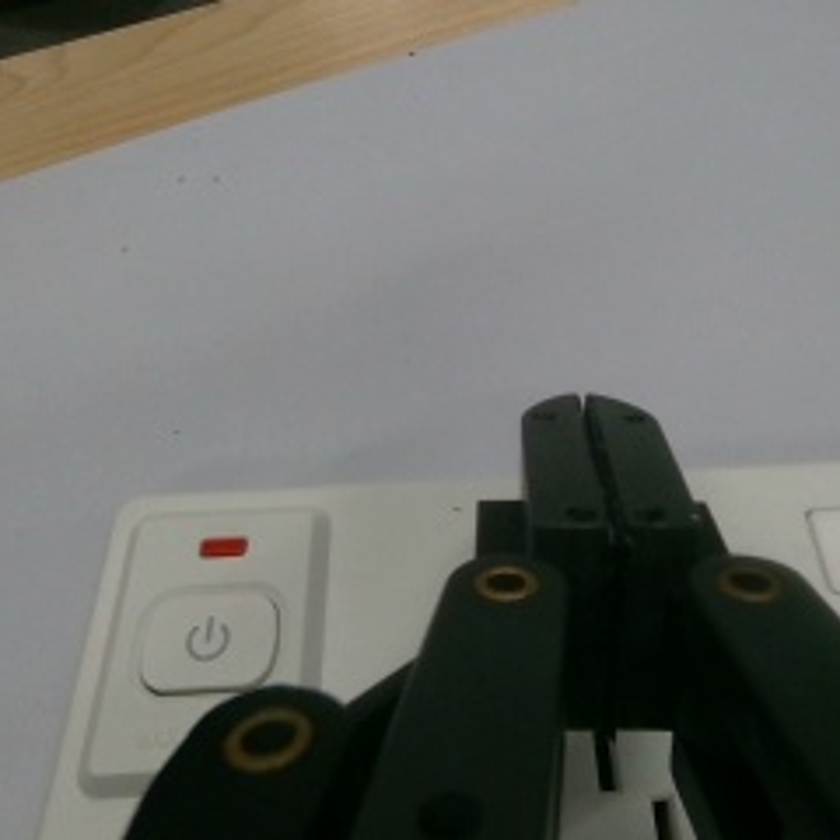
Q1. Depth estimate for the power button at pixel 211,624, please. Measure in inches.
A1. 4.1 in

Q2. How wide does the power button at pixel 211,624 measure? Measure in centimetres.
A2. 1.7 cm

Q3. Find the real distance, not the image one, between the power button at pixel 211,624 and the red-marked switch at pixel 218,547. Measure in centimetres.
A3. 1.1 cm

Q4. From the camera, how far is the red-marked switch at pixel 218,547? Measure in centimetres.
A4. 10.9 cm

